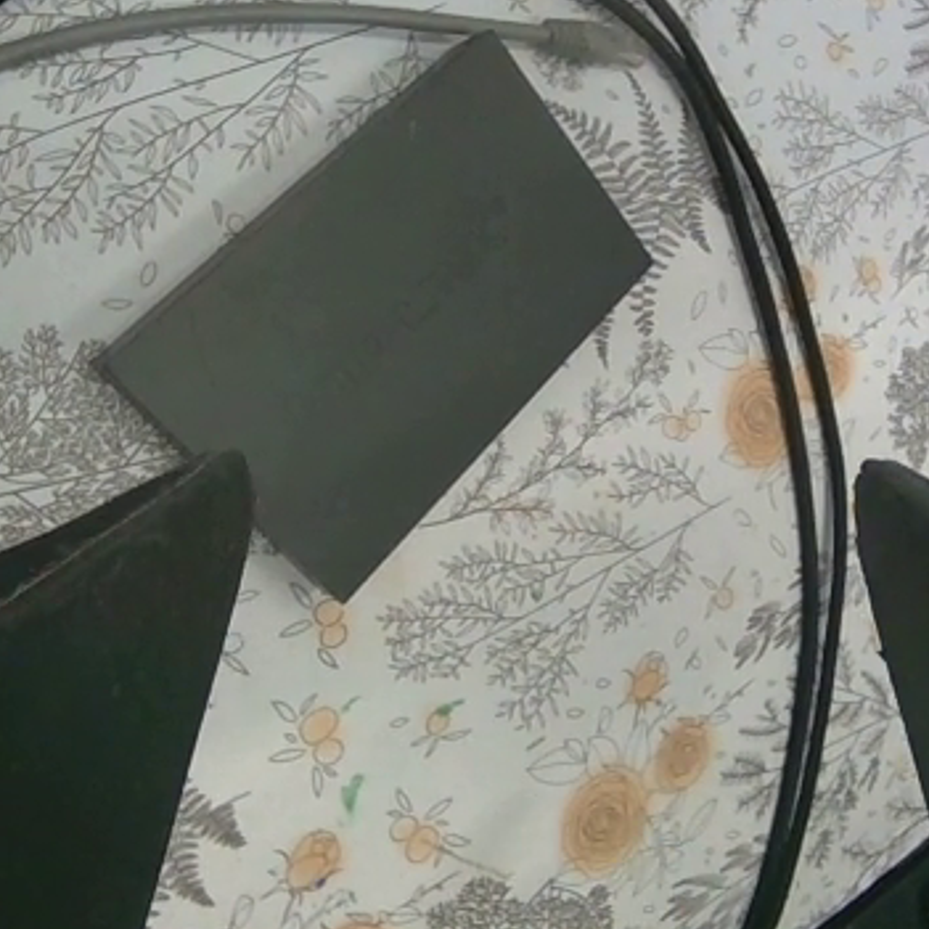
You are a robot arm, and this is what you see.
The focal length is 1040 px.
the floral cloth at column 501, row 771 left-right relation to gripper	Left.
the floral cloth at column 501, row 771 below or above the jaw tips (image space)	Below.
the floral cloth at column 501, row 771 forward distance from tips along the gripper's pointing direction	4.2 centimetres.
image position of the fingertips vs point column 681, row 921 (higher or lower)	Higher.
